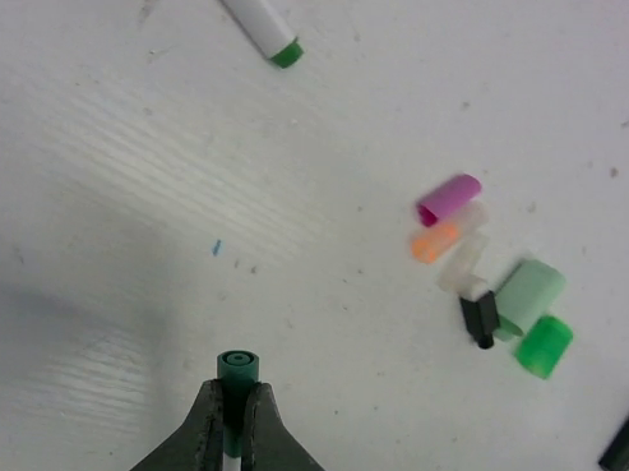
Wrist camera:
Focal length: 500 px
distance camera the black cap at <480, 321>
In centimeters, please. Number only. 25.3
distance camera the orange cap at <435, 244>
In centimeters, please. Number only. 23.0
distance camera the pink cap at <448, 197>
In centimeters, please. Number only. 22.7
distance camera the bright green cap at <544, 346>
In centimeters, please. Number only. 28.5
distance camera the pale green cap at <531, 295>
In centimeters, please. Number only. 26.0
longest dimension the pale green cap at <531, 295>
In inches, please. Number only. 1.8
